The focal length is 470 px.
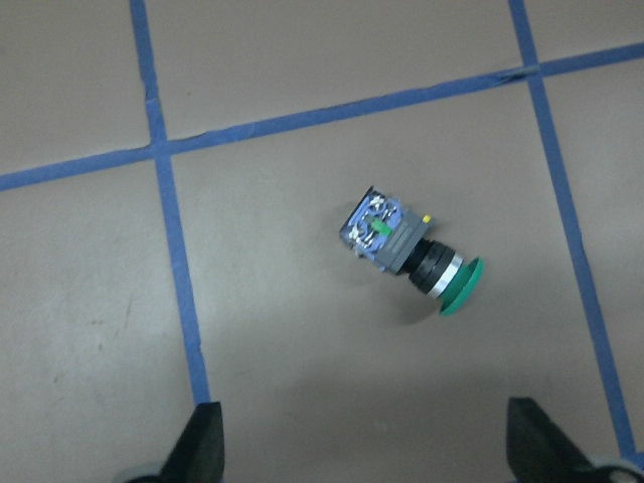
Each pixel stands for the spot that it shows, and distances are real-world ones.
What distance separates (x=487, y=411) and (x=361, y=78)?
0.216 metres

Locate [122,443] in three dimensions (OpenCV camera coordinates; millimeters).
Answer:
(-119, 117, 273)

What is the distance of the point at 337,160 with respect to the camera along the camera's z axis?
290mm

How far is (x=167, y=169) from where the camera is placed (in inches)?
11.36

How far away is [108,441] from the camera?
0.273 metres

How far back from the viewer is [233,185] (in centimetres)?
28.8

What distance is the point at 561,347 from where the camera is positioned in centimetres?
27.9

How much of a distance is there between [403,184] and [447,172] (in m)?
0.029

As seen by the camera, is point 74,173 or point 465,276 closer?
point 465,276

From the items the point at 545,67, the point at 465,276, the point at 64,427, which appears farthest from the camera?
the point at 545,67

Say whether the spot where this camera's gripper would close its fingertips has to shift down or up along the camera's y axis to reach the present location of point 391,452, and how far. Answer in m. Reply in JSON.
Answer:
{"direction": "down", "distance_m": 0.065}

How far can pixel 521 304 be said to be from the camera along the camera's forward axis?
11.08 inches

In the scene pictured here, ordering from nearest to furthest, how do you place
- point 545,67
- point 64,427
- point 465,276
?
point 465,276
point 64,427
point 545,67

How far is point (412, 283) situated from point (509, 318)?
6.9 cm

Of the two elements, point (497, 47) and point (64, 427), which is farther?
point (497, 47)

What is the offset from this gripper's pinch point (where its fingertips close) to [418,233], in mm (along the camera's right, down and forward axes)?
(39, -63, 95)

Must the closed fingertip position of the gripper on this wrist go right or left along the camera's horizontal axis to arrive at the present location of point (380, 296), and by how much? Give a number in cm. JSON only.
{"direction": "right", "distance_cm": 2.1}

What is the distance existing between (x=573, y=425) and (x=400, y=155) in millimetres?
190

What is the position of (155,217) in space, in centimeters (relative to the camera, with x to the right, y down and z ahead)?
(-10.4, -1.6, 28.6)

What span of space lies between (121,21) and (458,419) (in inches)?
12.69

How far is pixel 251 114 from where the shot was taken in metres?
0.292

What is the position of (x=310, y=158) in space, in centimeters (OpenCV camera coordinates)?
(-0.9, -5.3, 29.0)

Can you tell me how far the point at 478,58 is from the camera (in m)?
0.295

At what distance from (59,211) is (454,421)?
0.883ft

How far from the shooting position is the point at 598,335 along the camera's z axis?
279 millimetres

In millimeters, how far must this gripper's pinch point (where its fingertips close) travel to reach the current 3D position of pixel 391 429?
128
